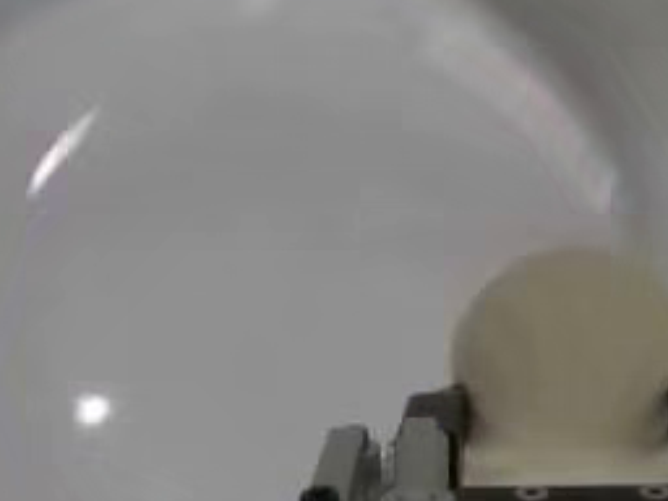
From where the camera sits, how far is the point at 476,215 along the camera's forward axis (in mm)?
396

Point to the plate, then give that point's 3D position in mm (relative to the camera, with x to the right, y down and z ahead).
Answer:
[215, 264], at (-48, 6, 391)

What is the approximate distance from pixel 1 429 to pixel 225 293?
0.329ft

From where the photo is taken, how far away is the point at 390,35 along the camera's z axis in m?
0.374

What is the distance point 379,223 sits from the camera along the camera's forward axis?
0.395 meters

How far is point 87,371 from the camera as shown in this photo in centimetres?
38.9

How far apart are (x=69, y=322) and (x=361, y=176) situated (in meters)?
0.133

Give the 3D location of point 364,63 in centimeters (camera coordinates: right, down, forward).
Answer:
(1.4, -8.2, 38.0)

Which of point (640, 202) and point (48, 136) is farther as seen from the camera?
point (640, 202)

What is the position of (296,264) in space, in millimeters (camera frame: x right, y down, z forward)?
(-15, 6, 394)

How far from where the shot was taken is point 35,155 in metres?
0.372

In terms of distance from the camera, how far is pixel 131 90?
37.3 centimetres

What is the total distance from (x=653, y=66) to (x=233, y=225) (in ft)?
0.702

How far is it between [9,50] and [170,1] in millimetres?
61

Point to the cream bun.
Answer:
(570,348)

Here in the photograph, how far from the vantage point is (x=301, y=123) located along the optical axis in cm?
38.6

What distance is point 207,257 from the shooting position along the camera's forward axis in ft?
1.280
